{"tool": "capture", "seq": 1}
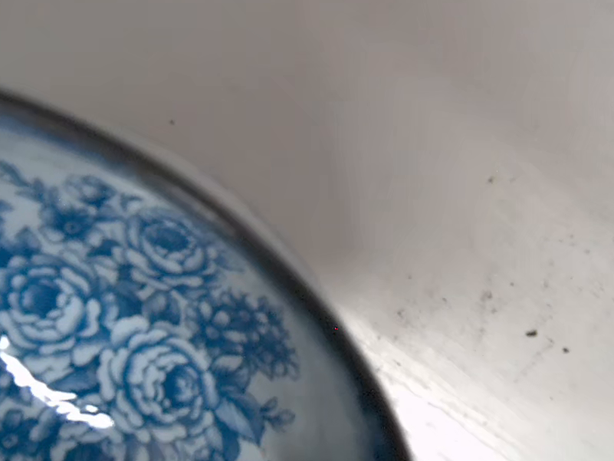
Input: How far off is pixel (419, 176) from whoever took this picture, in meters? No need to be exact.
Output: 0.10 m.
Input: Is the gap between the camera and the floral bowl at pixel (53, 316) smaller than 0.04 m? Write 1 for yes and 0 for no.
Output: 0
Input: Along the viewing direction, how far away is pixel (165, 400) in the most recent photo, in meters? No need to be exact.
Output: 0.10 m.
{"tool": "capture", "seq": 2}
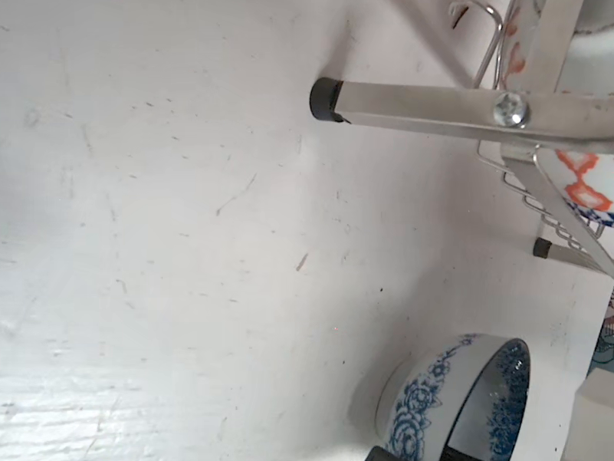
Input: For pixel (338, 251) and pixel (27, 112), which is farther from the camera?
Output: Pixel (338, 251).
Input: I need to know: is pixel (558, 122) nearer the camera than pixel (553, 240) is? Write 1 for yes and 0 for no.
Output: 1
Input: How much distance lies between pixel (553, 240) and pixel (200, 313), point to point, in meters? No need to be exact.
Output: 0.38 m.
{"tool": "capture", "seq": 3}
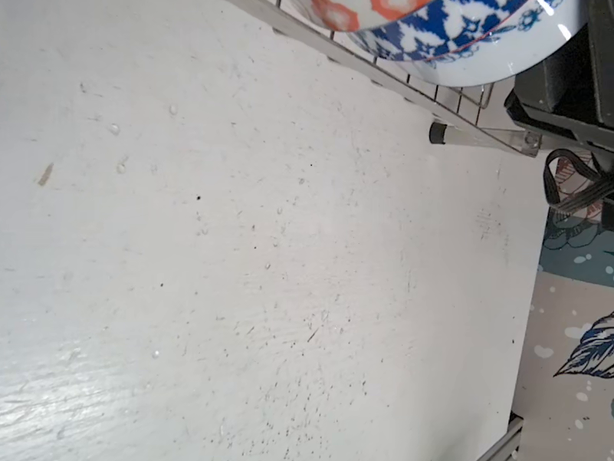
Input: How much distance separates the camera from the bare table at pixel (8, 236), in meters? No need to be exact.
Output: 0.18 m.
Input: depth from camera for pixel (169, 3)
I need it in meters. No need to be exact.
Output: 0.21 m.
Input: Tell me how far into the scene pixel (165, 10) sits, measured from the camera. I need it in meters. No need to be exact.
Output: 0.21 m.
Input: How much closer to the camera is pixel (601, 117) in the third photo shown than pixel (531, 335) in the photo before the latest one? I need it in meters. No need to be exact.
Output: 0.30 m.
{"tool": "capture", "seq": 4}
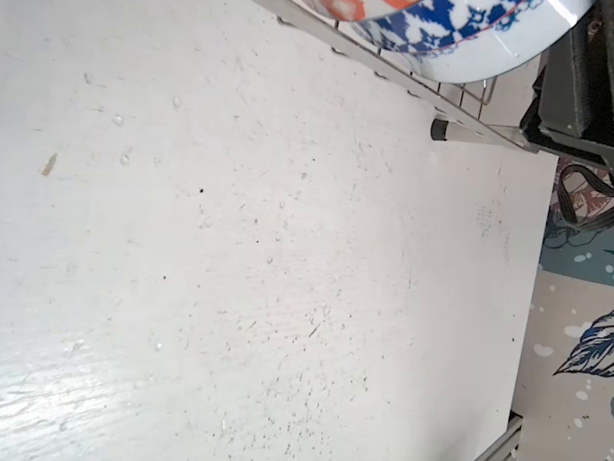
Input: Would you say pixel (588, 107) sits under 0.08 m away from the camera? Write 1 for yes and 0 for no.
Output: 0
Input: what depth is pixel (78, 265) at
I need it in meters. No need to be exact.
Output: 0.20 m.
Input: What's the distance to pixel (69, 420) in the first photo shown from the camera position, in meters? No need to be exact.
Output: 0.10 m.
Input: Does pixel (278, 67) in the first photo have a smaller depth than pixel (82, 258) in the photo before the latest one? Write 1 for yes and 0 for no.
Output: 1
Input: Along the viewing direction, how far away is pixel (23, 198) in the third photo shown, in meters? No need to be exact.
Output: 0.19 m.
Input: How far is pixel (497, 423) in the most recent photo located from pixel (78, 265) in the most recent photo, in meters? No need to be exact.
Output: 0.64 m.
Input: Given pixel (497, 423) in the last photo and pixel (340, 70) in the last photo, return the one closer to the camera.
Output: Pixel (340, 70) in the last photo.
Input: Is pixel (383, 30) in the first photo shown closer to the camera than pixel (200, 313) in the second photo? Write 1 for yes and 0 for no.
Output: 1
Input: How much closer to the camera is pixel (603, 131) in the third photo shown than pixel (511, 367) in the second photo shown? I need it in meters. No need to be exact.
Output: 0.12 m.
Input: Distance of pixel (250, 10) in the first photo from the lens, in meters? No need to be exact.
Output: 0.09 m.
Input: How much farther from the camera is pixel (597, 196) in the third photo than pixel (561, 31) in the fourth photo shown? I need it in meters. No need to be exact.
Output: 0.07 m.
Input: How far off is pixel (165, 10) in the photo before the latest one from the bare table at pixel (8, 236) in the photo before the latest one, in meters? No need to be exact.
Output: 0.10 m.
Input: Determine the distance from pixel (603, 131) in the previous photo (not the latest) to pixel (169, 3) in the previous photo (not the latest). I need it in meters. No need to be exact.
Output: 0.18 m.
